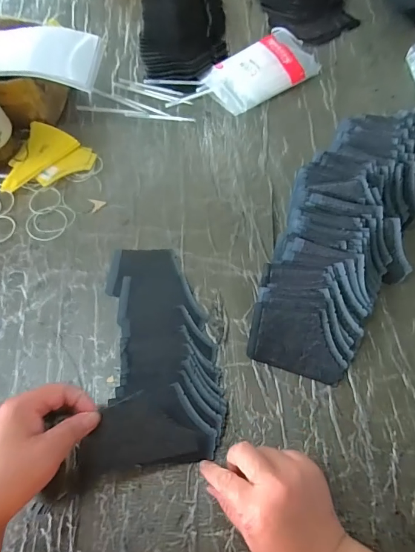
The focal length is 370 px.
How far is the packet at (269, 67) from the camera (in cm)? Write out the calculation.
Opposite edges: (212, 97), (304, 48)
Real size ≈ 16.5 cm
Size in pixels = √((304 − 212)² + (97 − 48)²) = 104 px
Distance from the camera = focal length × real size ÷ size in pixels = 370 × 16.5 ÷ 104 = 58.7 cm
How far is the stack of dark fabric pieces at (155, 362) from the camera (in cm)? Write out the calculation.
Opposite edges: (166, 249), (132, 467)
Real size ≈ 25.1 cm
Size in pixels = √((166 − 132)² + (467 − 249)²) = 221 px
Distance from the camera = focal length × real size ÷ size in pixels = 370 × 25.1 ÷ 221 = 42.0 cm
